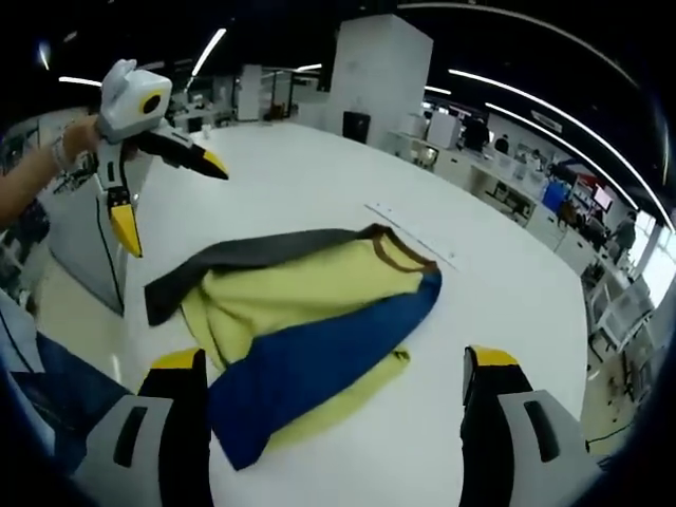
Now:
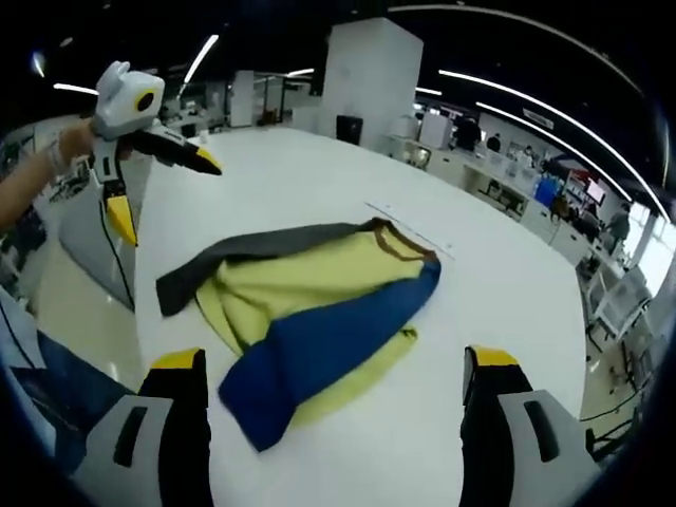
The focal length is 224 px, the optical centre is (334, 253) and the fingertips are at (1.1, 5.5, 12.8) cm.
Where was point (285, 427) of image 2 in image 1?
[262, 449]
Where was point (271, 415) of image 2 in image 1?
[252, 435]
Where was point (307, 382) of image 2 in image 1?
[292, 403]
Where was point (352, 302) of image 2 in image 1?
[343, 318]
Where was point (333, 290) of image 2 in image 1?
[324, 305]
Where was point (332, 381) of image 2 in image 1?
[316, 404]
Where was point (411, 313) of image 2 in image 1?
[407, 330]
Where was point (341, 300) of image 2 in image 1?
[332, 316]
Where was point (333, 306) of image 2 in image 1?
[323, 322]
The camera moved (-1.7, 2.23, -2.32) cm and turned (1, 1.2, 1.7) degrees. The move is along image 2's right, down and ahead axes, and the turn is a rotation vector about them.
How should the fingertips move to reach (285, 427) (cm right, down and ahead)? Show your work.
Match in image 1: (262, 449)
Lens distortion: too large to triangulate
Depth by eye ≈ 15.2 cm
Right of the camera ≈ -4.4 cm
Down from the camera ≈ 15.6 cm
Offset = (right, down, depth) − fingertips = (-4.4, 15.6, 15.2) − (1.1, 5.5, 12.8) = (-5.5, 10.1, 2.4) cm
Would closing now pinch that exact spot? no
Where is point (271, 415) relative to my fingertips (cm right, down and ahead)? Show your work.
Match in image 1: (252, 435)
Lens distortion: too large to triangulate
Depth by eye ≈ 16.1 cm
Right of the camera ≈ -5.7 cm
Down from the camera ≈ 15.0 cm
Offset = (right, down, depth) − fingertips = (-5.7, 15.0, 16.1) − (1.1, 5.5, 12.8) = (-6.8, 9.5, 3.3) cm
Would closing now pinch that exact spot? no
